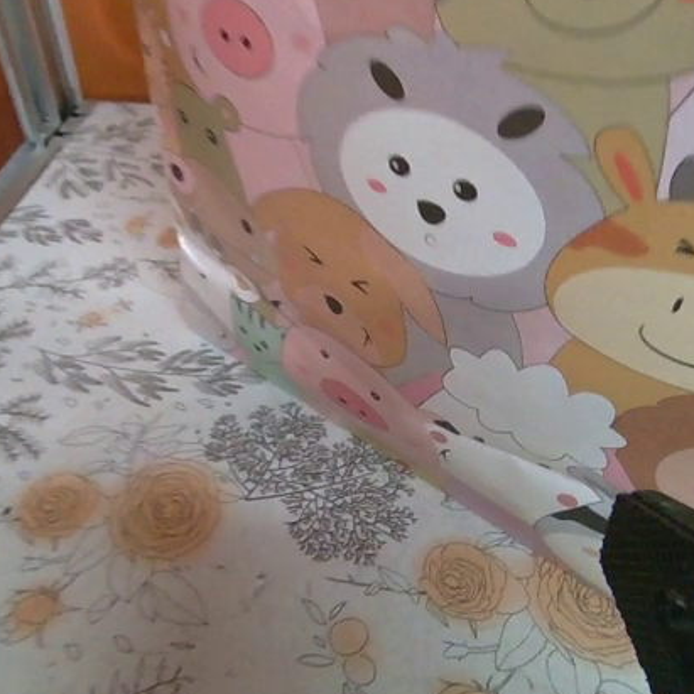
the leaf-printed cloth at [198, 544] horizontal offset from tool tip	0.031 m to the left.
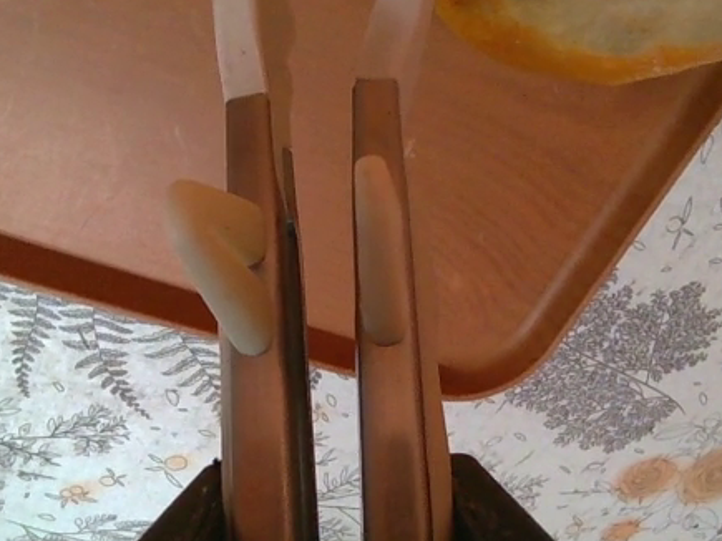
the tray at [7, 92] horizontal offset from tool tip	0.088 m to the left.
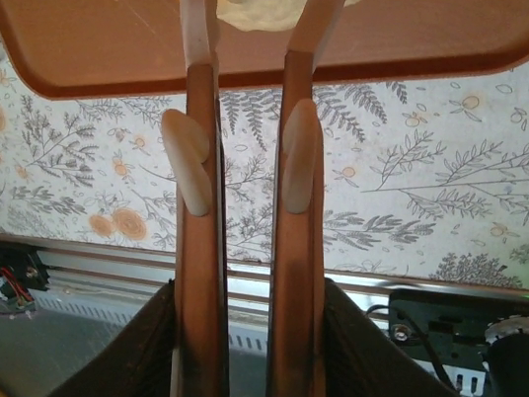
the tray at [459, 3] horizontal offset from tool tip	0.114 m to the right.
